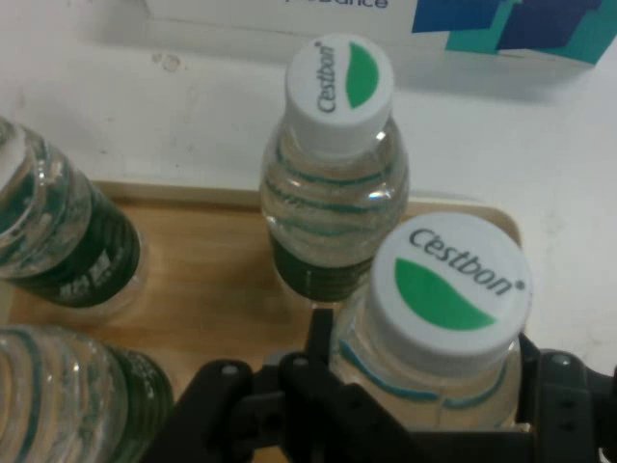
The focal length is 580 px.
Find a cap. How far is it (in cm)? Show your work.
Location: (339, 76)
Edge pixels: (338, 155), (341, 34)
Size in the image = √((341 - 338)² + (155 - 34)²) = 121 px
True size ≈ 3.5 cm
Distance from the camera = focal length · true size / size in the image = 580 · 3.5 / 121 = 16.8 cm
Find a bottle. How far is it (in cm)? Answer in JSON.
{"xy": [425, 337], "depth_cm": 11.7}
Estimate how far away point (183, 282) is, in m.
0.34
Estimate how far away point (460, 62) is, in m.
0.39
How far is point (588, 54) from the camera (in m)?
0.37
